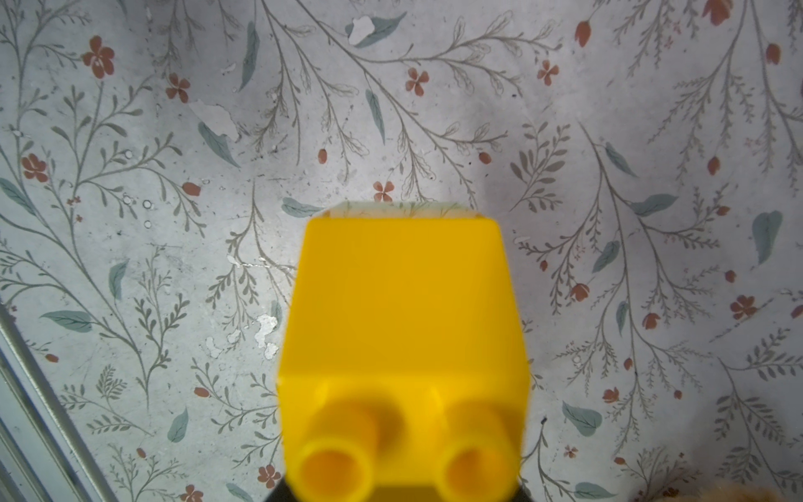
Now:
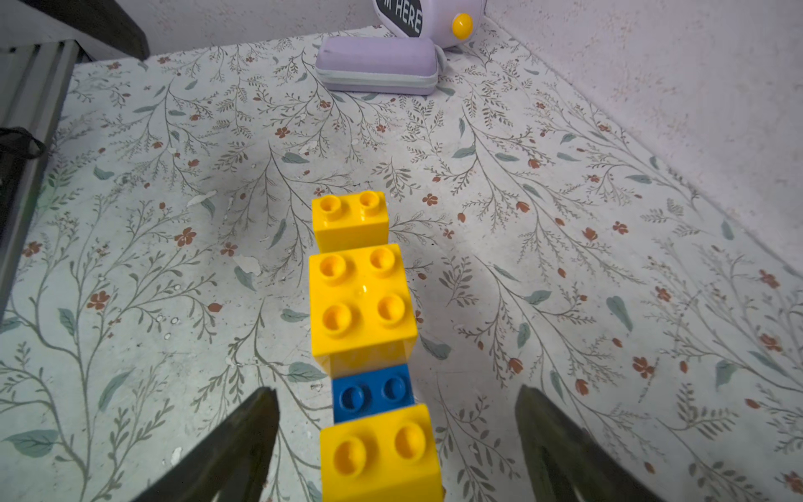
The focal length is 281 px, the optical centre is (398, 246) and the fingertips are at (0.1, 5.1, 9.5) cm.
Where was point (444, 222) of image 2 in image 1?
[547, 45]
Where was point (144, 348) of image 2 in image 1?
[127, 237]
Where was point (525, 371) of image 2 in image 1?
[590, 299]
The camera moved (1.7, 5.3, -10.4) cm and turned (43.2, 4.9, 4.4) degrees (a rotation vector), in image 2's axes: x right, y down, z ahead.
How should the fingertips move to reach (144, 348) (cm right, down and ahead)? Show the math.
In image 1: (127, 237)
Lens distortion: small
Without the rotation = (127, 237) rotated by (-43.2, -4.9, -4.4) degrees = (-42, 551)
Shift in y = 551 − 348 = 203 px
Pixels from centre = 551 − 246 = 305 px
Depth = (focal length × move down − pixels from centre × move ahead) / shift = (281 × 5.3 − 305 × (-10.4)) / 203 = (1489.3 − (-3172)) / 203 = 4661.3 / 203 = 23.0 cm
Right of the camera ≈ -20.9 cm
Down from the camera ≈ 7.8 cm
Offset = (right, down, depth) − fingertips = (-20.9, 7.8, 23.0) − (0.1, 5.1, 9.5) = (-21.0, 2.7, 13.5) cm
Is that point where the fingertips would close? no
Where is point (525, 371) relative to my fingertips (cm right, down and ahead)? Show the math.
In image 1: (590, 299)
Lens distortion: small
Without the rotation = (590, 299) rotated by (-43.2, -4.9, -4.4) degrees = (670, 580)
Shift in y = 580 − 371 = 209 px
Pixels from centre = 580 − 246 = 334 px
Depth = (focal length × move down − pixels from centre × move ahead) / shift = (281 × 5.3 − 334 × (-10.4)) / 209 = (1489.3 − (-3473.6)) / 209 = 4962.9 / 209 = 23.7 cm
Right of the camera ≈ 10.8 cm
Down from the camera ≈ 9.9 cm
Offset = (right, down, depth) − fingertips = (10.8, 9.9, 23.7) − (0.1, 5.1, 9.5) = (10.7, 4.8, 14.2) cm
Is that point where the fingertips would close? no
